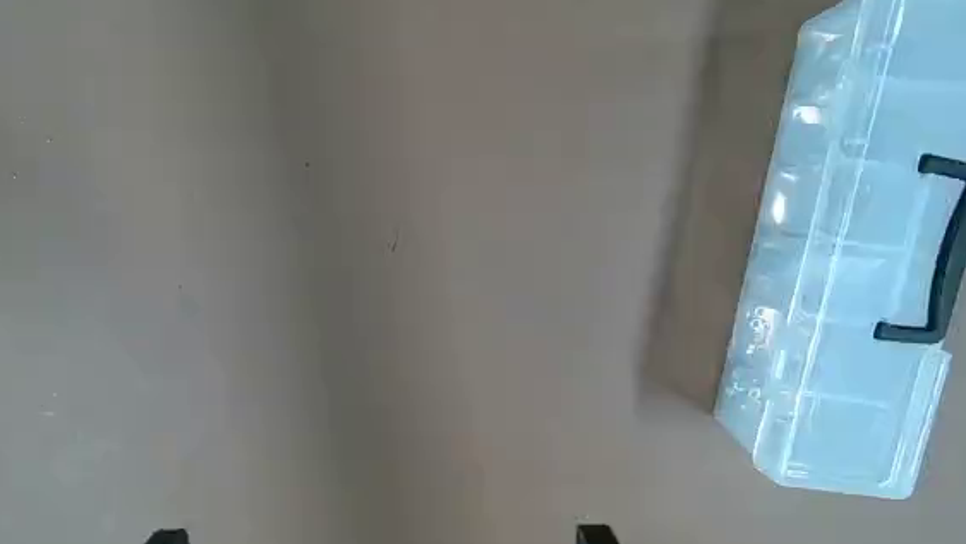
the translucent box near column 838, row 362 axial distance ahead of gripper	31.9 cm.
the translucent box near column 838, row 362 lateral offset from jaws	Right 30.4 cm.
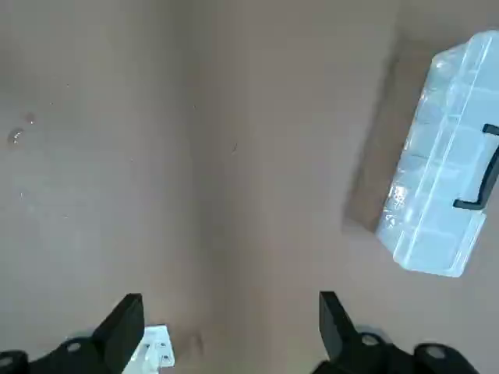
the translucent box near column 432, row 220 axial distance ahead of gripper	32.1 cm.
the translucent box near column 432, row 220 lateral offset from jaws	Right 29.6 cm.
